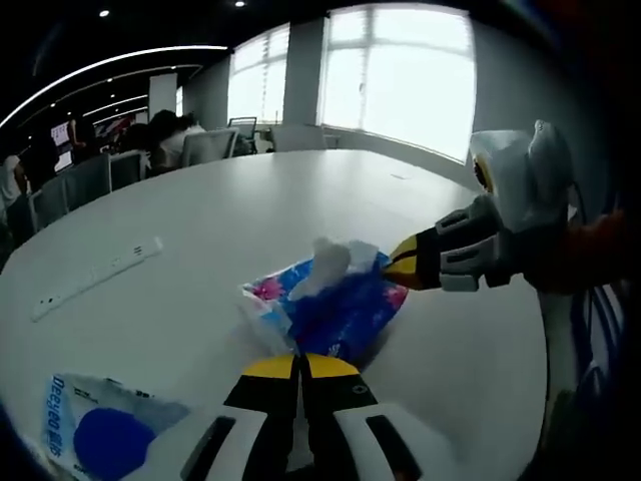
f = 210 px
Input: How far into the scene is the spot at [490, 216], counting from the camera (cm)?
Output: 12.3 centimetres
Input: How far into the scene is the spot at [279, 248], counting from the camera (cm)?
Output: 28.0 centimetres
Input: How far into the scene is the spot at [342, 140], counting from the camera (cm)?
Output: 212.3 centimetres
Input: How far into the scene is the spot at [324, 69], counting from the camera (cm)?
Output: 180.9 centimetres
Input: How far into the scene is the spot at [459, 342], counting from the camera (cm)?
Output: 16.9 centimetres
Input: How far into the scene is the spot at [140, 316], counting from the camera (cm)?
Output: 17.2 centimetres
